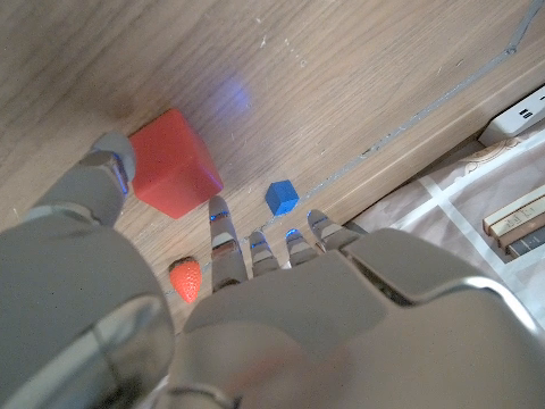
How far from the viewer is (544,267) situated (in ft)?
1.387

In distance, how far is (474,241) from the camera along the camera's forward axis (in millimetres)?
465

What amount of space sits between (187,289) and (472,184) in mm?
511

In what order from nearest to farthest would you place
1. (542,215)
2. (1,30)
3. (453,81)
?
(1,30) → (453,81) → (542,215)

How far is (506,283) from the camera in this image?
437mm

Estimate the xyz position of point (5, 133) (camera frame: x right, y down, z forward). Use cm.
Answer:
(-13.2, -3.2, 11.9)

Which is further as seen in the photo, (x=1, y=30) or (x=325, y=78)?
(x=325, y=78)

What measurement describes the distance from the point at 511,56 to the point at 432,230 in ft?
0.892

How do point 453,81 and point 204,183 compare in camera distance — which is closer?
point 204,183

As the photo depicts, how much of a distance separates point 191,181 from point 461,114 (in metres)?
0.421

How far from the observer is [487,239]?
0.458 m

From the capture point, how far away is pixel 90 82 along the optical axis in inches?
4.78

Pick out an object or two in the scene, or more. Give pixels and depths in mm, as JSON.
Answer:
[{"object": "small blue cube", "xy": [283, 198], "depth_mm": 275}, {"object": "red cube", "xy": [173, 165], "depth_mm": 138}]

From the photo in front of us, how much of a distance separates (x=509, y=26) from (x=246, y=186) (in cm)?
29.5

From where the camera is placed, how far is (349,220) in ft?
1.860

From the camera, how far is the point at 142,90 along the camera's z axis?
13.6 cm

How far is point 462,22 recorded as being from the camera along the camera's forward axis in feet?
0.741

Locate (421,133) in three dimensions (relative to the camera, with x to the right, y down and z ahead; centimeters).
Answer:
(21.0, -9.2, 37.4)
